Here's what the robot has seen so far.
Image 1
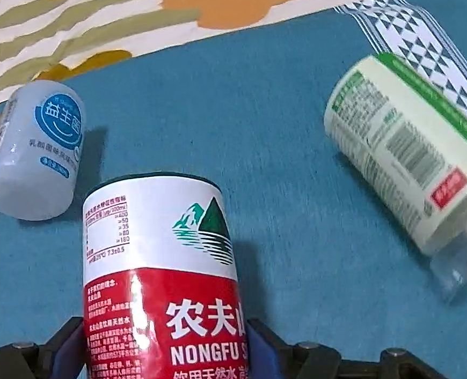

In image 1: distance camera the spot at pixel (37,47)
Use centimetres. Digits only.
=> 72.7
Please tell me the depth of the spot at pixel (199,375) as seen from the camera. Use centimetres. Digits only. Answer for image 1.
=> 10.3
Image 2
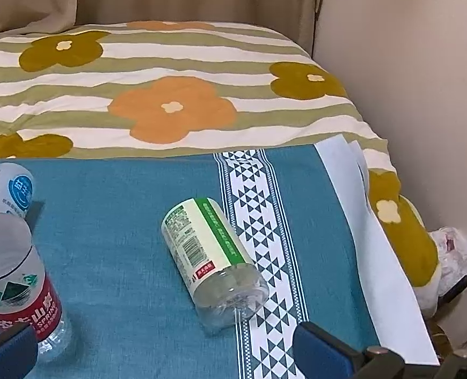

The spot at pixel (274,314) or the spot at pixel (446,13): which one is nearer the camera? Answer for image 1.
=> spot at pixel (274,314)
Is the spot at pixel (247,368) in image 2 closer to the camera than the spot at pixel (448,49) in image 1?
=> No
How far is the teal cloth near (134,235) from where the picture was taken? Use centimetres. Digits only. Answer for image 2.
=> 39.6
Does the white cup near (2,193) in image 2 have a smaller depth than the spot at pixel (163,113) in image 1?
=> No
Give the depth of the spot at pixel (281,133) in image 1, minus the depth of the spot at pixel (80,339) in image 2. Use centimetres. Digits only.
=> -6.5
